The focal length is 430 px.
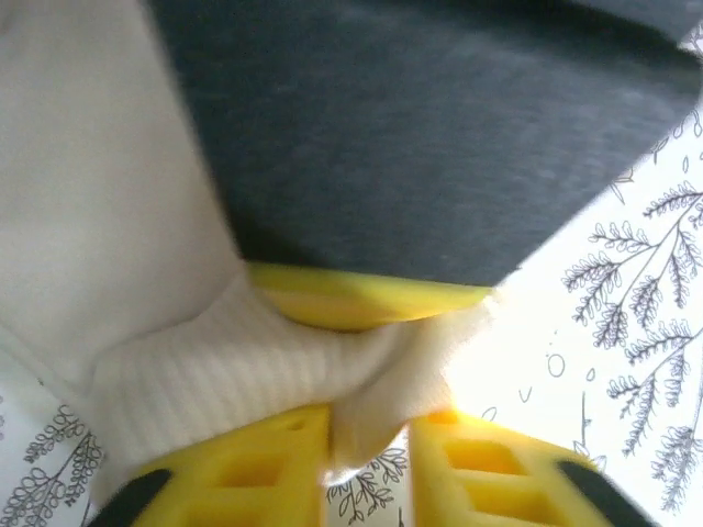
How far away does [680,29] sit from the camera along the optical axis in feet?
0.131

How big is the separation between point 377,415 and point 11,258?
0.091m

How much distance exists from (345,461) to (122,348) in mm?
54

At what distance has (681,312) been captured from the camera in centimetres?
13.6

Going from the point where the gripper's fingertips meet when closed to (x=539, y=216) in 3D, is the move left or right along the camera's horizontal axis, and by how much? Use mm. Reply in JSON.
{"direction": "right", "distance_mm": 21}

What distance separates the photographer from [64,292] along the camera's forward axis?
100 millimetres

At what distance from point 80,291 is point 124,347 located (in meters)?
0.020

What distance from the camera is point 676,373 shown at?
0.432ft

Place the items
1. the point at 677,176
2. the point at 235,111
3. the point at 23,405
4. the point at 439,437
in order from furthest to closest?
1. the point at 677,176
2. the point at 23,405
3. the point at 439,437
4. the point at 235,111

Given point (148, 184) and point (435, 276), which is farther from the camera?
point (148, 184)

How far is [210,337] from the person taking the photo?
0.084 meters

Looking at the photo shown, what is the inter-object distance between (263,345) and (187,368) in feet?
0.048

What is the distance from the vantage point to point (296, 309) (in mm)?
70

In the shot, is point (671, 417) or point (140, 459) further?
point (671, 417)

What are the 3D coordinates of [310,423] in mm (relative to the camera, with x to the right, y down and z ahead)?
(-8, 30, 80)

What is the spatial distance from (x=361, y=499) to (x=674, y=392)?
10.2cm

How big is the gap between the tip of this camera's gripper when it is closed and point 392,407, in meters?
0.016

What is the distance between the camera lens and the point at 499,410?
117mm

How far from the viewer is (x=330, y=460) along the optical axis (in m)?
0.087

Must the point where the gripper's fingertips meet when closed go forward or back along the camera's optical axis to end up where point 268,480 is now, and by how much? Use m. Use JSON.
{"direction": "back", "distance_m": 0.029}

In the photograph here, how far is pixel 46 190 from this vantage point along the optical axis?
0.338 feet

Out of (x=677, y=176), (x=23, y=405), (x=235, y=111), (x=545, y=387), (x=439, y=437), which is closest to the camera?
(x=235, y=111)

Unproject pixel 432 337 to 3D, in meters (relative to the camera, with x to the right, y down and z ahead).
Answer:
(0.014, 0.014, 0.080)

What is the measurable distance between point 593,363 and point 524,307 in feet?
0.090

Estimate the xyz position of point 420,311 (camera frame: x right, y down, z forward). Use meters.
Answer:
(0.010, 0.007, 0.065)

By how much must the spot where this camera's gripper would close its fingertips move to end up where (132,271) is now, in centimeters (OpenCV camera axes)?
(-5.6, -3.3, 1.0)

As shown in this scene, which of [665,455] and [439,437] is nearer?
[439,437]
